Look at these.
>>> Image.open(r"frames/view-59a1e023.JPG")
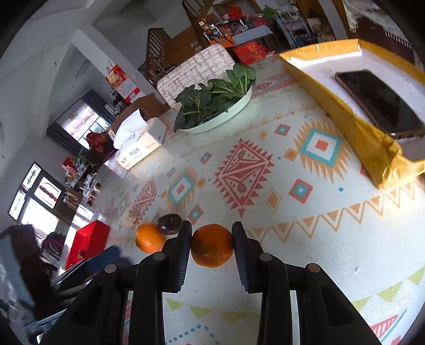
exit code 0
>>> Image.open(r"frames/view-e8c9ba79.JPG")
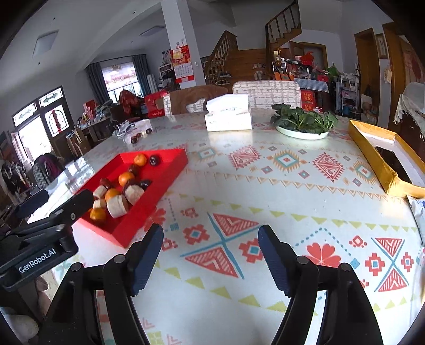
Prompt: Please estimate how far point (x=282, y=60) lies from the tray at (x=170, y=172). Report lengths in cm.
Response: 299.9 centimetres

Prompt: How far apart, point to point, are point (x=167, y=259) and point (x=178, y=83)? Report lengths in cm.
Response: 291.3 centimetres

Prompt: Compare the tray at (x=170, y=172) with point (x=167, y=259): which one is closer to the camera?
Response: point (x=167, y=259)

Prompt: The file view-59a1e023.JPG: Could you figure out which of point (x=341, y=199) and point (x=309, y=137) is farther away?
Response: point (x=309, y=137)

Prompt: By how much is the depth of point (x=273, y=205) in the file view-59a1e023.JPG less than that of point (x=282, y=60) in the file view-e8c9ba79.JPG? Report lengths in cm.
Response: 187.7 centimetres

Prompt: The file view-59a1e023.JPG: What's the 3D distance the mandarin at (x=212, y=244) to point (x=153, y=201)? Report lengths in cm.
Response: 17.4 centimetres

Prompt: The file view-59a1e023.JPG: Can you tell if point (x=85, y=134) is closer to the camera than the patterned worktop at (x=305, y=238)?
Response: no

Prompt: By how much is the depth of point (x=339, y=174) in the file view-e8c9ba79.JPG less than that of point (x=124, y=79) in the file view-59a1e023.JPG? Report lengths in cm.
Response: 168.6 centimetres

